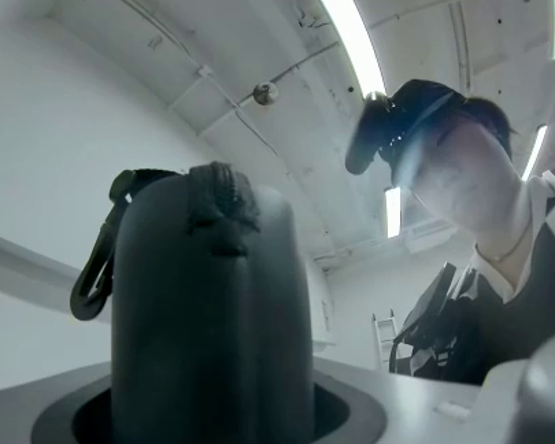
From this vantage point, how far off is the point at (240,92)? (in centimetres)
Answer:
178.9 centimetres.
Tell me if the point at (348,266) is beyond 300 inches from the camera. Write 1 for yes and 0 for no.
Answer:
0
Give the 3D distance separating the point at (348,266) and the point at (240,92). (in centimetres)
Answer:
380.9 centimetres.
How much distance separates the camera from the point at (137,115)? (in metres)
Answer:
1.204 metres.
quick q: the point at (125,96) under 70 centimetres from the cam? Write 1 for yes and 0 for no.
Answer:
0
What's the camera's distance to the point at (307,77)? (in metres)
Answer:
1.876 metres.
